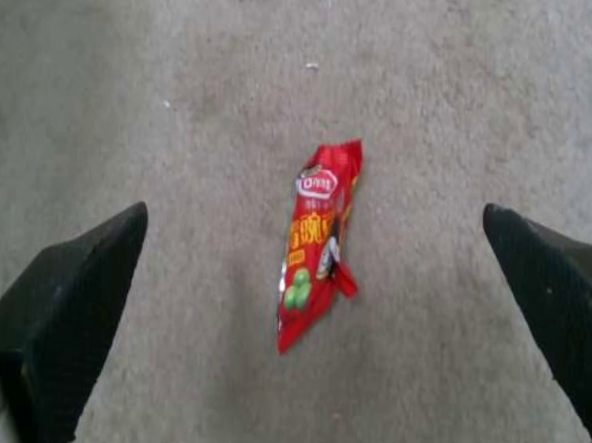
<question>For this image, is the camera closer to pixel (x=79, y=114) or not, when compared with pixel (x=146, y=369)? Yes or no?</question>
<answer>no</answer>
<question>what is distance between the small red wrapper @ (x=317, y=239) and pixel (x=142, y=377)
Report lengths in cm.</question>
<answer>9.3 cm</answer>
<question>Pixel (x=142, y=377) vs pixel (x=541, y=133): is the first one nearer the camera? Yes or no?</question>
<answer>yes</answer>
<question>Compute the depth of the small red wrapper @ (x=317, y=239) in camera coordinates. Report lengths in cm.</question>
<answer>18.9 cm</answer>
